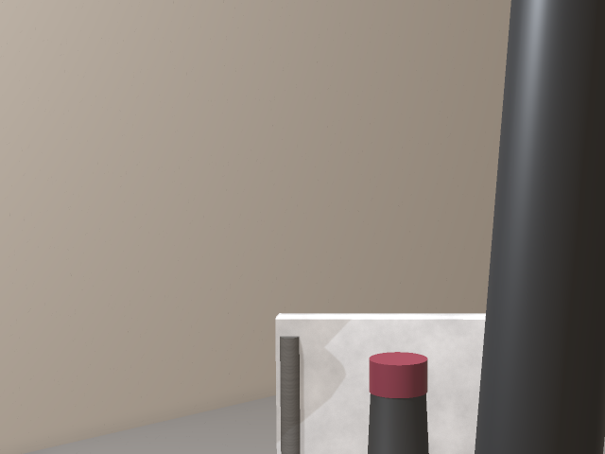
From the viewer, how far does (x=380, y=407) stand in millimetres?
769

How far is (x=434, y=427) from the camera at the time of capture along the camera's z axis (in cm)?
217.6

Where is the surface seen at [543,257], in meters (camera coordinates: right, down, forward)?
(0.091, 0.012, 0.572)

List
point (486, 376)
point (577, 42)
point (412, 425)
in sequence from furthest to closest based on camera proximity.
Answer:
point (412, 425) > point (486, 376) > point (577, 42)

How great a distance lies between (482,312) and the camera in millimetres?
5789

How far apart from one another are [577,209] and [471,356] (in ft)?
5.28

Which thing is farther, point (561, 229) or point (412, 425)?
point (412, 425)

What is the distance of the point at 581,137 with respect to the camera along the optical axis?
0.56m

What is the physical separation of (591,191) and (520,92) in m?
0.05

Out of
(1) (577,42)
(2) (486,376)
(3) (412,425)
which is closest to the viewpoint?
(1) (577,42)

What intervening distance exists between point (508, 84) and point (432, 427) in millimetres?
1636

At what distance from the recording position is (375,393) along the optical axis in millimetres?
770

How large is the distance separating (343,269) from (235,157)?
637 mm

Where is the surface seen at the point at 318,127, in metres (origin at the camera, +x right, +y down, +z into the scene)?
(0.053, -0.336, 5.121)

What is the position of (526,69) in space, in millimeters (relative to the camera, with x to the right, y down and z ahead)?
(84, -59, 568)

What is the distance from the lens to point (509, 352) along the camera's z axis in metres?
0.58

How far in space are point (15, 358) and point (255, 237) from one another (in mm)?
954

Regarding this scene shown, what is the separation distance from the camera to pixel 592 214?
568 mm

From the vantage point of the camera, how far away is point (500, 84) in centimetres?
572.8

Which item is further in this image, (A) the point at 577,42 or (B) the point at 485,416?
(B) the point at 485,416

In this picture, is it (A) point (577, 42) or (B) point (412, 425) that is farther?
(B) point (412, 425)

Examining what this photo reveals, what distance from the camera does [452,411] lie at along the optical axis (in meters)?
2.17

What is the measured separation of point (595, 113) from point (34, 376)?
402.7 cm
